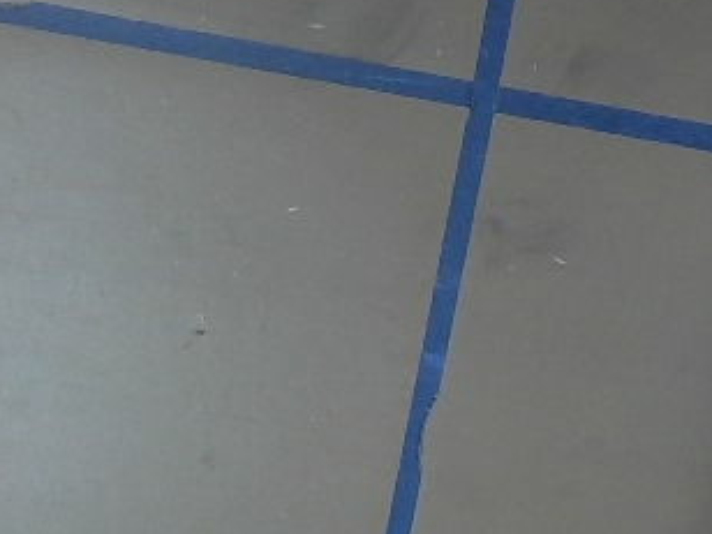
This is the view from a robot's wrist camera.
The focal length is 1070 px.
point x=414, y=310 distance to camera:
42.2 centimeters
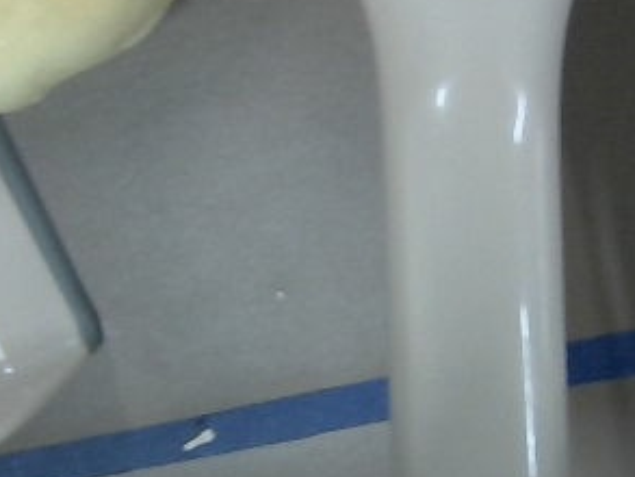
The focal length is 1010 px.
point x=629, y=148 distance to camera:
18.5 centimeters
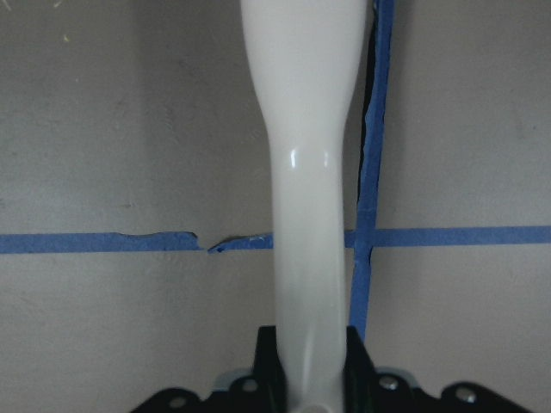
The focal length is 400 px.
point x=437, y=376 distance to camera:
23.5 centimeters
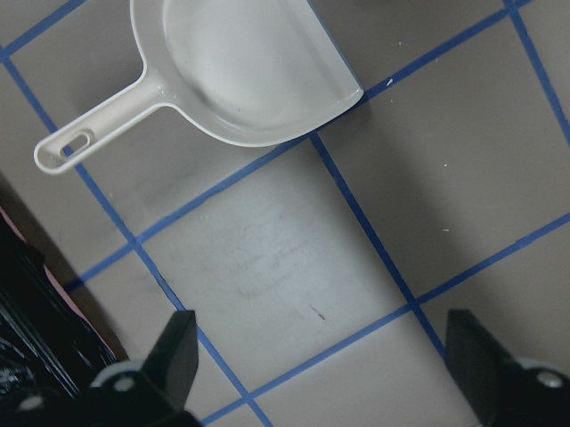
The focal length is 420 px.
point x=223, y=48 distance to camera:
43.1 centimeters
